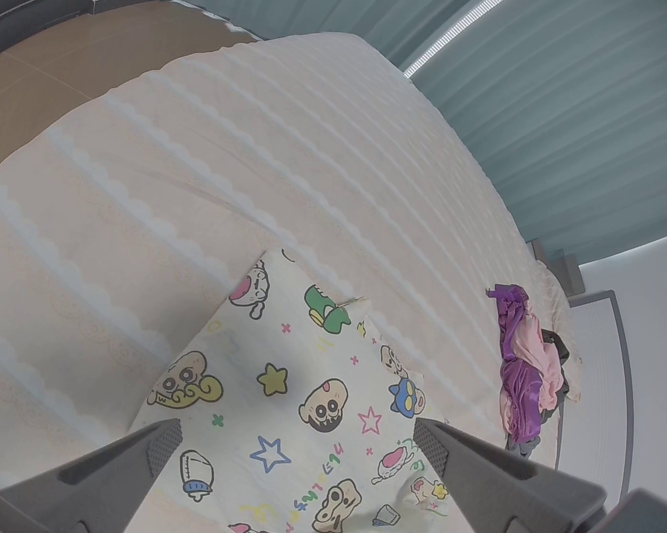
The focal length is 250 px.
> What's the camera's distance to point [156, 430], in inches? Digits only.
2.4
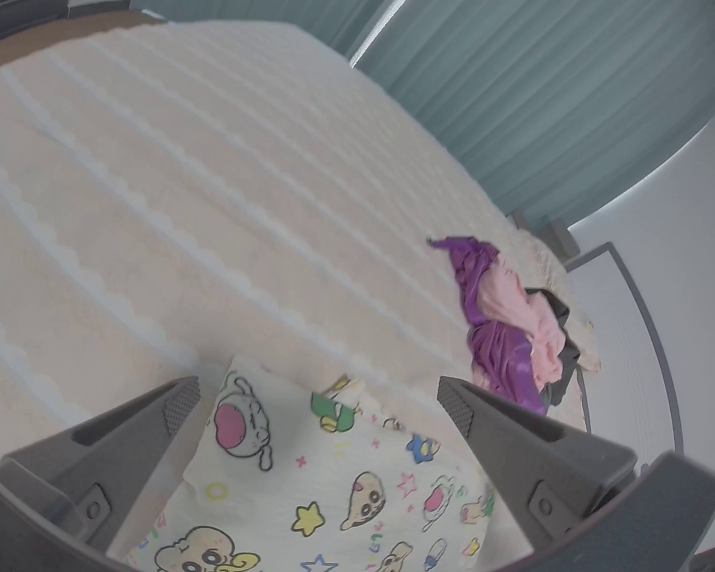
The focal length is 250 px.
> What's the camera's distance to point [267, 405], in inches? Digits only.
6.1
